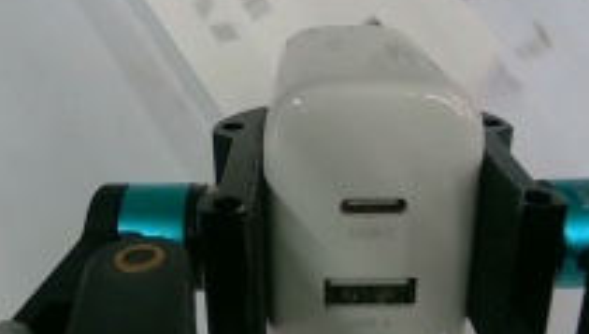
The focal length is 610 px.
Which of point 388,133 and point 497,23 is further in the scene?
point 497,23

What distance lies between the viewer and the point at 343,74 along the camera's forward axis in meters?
0.090

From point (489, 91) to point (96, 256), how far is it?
6.93 inches

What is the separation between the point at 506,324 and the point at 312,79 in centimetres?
4.5

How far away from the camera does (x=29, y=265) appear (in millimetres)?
223

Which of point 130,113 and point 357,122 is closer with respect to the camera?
point 357,122

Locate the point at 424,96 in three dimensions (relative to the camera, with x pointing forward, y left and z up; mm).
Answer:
(87, -19, 10)

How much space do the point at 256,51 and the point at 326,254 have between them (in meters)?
0.121

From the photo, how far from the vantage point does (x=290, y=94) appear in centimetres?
8.8

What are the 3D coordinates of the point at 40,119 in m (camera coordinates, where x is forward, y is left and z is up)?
(0.237, 0.099, 0.019)

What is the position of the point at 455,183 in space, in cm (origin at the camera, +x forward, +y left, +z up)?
(9.1, -2.4, -0.2)

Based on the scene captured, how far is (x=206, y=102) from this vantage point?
230 mm

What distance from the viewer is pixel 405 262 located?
0.094m

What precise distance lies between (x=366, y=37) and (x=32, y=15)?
185 millimetres

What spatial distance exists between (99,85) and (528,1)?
166 mm

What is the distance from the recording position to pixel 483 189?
93 mm

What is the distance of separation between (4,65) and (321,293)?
201mm

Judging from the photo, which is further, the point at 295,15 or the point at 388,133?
the point at 295,15

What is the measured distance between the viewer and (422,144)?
8.9cm

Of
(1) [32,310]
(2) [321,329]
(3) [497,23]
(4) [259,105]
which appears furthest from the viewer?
(3) [497,23]

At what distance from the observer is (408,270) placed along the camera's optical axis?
9.5cm

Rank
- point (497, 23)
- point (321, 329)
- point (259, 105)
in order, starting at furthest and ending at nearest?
point (497, 23) → point (259, 105) → point (321, 329)

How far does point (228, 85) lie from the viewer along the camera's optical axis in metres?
0.200
